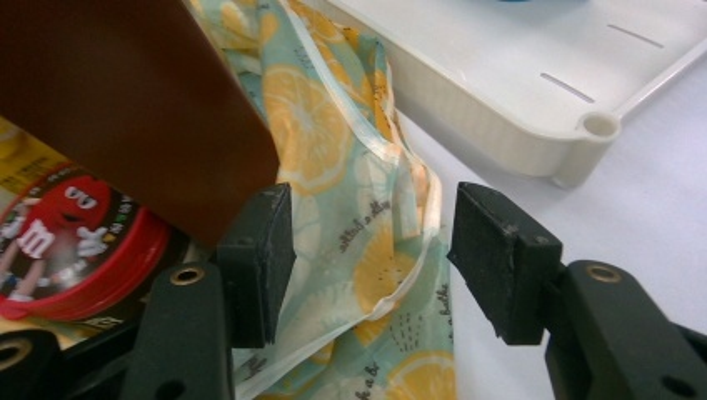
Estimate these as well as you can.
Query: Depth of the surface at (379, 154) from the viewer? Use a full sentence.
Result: In this image, the depth of the surface at (379, 154) is roughly 14.5 centimetres.
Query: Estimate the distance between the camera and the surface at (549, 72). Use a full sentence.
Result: The range from the camera to the surface at (549, 72) is 22.2 centimetres.
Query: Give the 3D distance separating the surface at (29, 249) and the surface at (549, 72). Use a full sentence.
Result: The 3D distance between the surface at (29, 249) and the surface at (549, 72) comes to 27.1 centimetres.
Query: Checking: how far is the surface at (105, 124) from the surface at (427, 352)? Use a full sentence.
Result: The estimated distance from the surface at (427, 352) to the surface at (105, 124) is 13.2 centimetres.
